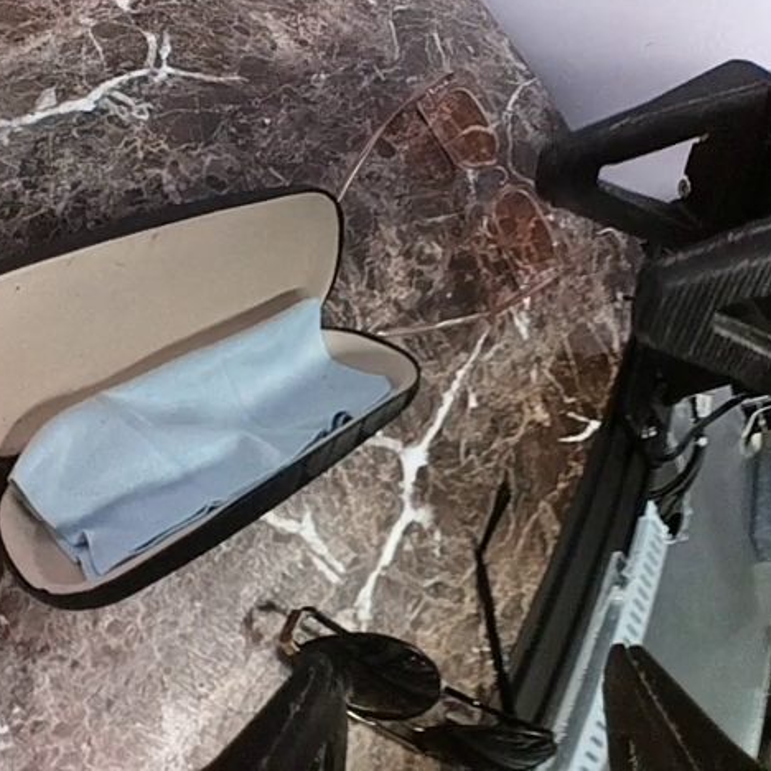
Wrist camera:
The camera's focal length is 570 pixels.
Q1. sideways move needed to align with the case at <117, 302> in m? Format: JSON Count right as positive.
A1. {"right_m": -0.111}

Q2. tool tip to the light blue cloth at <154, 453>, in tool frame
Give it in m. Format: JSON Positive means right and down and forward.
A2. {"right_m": -0.092, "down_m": -0.008, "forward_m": 0.061}

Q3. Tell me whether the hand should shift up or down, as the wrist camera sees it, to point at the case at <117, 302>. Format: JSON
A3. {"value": "up"}

